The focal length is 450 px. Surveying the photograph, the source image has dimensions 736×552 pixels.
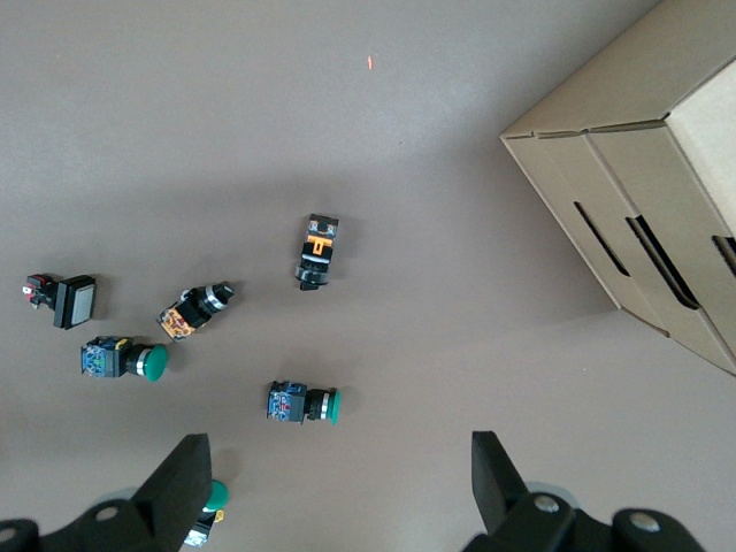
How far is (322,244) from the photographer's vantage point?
1.432 ft

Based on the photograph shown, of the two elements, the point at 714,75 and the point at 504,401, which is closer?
the point at 714,75

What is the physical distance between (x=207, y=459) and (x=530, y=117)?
390 millimetres

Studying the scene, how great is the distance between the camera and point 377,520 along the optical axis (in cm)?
56.9

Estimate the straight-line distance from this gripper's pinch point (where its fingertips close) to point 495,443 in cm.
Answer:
5.7

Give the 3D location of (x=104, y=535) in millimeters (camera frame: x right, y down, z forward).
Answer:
(-58, 56, 95)

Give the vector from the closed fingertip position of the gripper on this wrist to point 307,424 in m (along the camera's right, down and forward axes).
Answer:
(-0.064, 0.115, 0.363)

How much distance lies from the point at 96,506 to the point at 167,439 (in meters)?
0.476

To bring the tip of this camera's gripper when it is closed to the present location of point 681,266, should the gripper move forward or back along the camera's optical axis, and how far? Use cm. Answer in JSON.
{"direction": "forward", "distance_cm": 13.5}

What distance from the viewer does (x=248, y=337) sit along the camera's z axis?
0.493 m

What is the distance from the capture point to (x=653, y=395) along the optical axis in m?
0.536

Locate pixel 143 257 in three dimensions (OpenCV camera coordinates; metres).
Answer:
(-0.239, -0.022, 0.464)

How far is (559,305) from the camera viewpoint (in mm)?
499

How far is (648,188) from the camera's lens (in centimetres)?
26.4

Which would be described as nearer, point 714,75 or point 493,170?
point 714,75

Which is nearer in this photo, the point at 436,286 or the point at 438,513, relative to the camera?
the point at 436,286

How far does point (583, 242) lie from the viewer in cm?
45.1

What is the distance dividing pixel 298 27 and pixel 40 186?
300 millimetres

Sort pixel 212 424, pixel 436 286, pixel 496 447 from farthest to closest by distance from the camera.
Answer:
pixel 212 424
pixel 436 286
pixel 496 447

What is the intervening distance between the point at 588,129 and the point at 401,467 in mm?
437

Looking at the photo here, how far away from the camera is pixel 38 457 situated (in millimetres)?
523

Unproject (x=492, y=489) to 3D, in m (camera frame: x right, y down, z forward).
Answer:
(0.034, 0.059, 0.122)

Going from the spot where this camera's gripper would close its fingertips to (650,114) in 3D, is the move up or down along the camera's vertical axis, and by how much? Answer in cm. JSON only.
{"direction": "up", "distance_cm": 14.1}

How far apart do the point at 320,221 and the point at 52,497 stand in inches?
18.89

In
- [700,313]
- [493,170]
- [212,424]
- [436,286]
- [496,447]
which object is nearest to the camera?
[496,447]

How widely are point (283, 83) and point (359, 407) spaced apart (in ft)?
1.182

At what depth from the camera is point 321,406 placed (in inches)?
19.44
